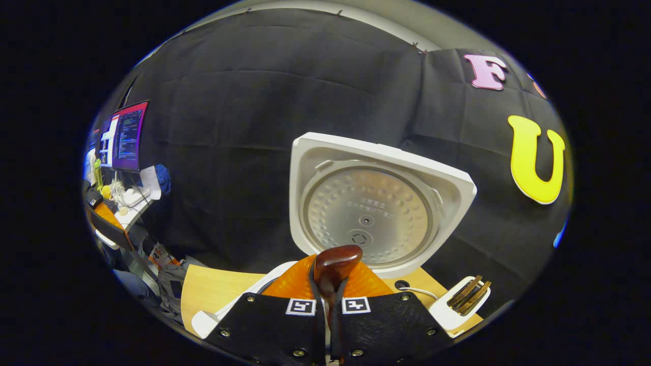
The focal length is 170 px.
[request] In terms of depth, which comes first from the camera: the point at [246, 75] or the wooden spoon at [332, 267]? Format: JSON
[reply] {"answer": "wooden spoon at [332, 267]"}
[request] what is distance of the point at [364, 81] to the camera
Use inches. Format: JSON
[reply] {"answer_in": 27.2}
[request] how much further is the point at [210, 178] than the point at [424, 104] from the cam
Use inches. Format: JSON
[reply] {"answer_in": 5.5}
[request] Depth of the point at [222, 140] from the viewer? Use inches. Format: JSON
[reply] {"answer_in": 24.9}
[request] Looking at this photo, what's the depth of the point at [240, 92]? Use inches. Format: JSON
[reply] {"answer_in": 22.0}
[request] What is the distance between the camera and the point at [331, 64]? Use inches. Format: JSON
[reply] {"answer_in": 23.9}
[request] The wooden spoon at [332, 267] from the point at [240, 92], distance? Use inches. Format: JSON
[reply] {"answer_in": 32.5}
